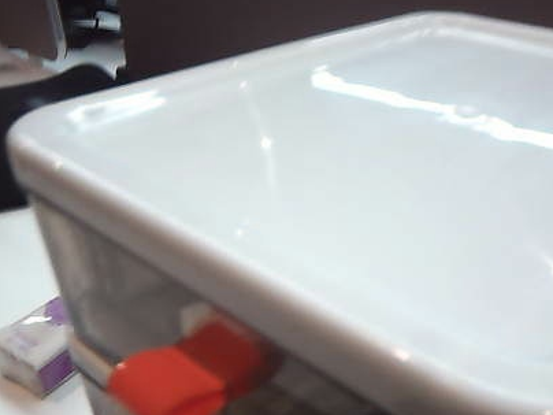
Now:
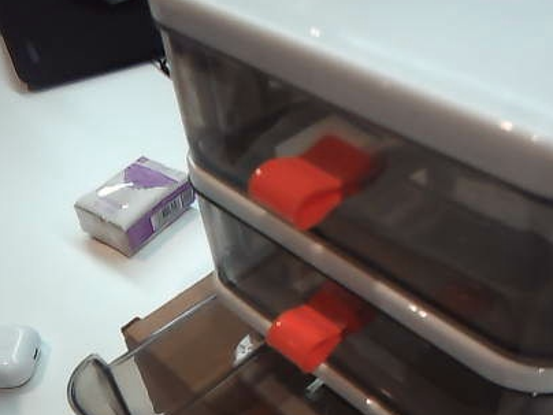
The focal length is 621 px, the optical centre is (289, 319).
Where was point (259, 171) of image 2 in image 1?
[122, 365]
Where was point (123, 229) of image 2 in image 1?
[36, 369]
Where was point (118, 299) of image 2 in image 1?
out of view
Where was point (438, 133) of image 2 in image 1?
[325, 353]
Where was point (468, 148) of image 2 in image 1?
[362, 378]
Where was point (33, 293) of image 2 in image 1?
out of view
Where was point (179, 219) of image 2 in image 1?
hidden
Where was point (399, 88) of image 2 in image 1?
[277, 293]
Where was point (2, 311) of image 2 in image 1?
out of view
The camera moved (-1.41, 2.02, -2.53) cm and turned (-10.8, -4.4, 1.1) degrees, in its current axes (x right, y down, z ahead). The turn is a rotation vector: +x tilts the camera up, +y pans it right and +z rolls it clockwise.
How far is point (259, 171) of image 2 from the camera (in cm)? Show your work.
Same point in image 1: (122, 365)
Lens distortion: small
Corrected for the turn = (122, 365) rotated by (10.8, 4.4, -1.1) degrees = (172, 250)
Shift in x = 172 - 259 = -87 px
Pixels from centre = 172 - 289 = -117 px
Depth = (focal length × move right - pixels from centre × move ahead) / shift = (621 × (-1.41) - (-117) × (-2.53)) / (-87) = (-875.61 - 296.01) / (-87) = -1171.62 / (-87) = 13.5 cm
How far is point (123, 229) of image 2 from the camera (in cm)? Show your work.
Same point in image 1: (36, 369)
Lens distortion: small
Corrected for the turn = (36, 369) rotated by (10.8, 4.4, -1.1) degrees = (90, 256)
Shift in x = 90 - 123 = -33 px
Pixels from centre = 90 - 289 = -199 px
Depth = (focal length × move right - pixels from centre × move ahead) / shift = (621 × (-1.41) - (-199) × (-2.53)) / (-33) = (-875.61 - 503.47) / (-33) = -1379.08 / (-33) = 41.8 cm
